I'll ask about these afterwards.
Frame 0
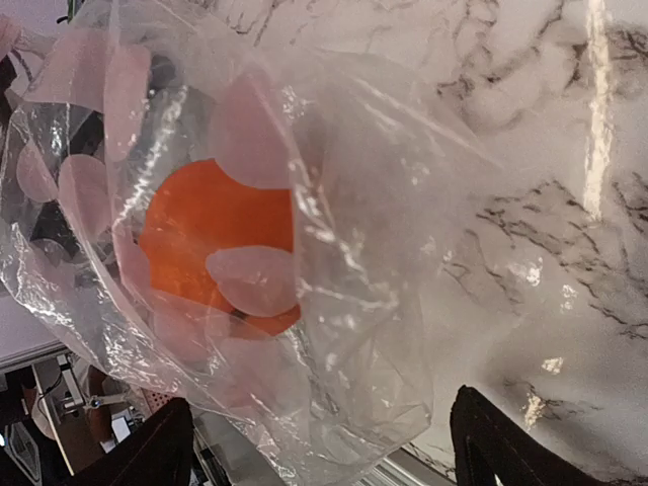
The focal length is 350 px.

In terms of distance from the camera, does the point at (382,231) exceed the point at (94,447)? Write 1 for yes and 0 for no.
0
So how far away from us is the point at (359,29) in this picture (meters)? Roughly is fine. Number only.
0.11
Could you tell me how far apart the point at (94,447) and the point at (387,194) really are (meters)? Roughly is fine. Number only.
1.22
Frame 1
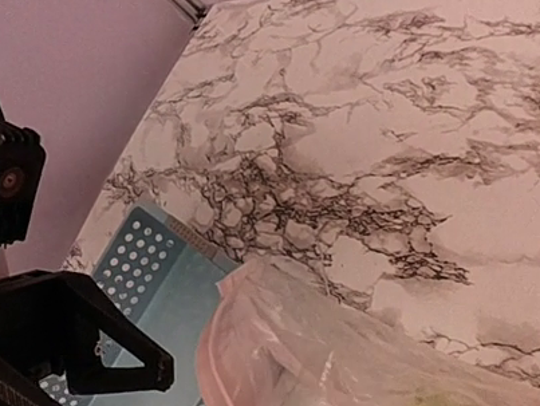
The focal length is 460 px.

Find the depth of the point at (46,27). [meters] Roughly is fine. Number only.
0.64
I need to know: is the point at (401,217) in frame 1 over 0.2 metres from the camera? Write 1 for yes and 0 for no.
1
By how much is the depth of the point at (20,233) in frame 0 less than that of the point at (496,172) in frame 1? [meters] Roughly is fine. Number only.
0.21
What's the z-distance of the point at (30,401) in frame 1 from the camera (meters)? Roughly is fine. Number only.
0.13
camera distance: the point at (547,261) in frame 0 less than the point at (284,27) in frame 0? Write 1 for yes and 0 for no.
1
